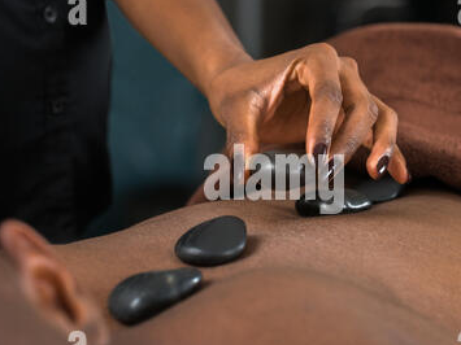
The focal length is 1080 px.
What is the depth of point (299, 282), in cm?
74.4
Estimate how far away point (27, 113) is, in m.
1.242
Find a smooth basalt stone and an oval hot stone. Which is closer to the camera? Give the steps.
Smooth basalt stone: pixel (151, 293), depth: about 76.8 cm
Oval hot stone: pixel (213, 241), depth: about 84.6 cm
Depths: 76.8 < 84.6
Closer: smooth basalt stone
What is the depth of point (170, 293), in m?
0.772
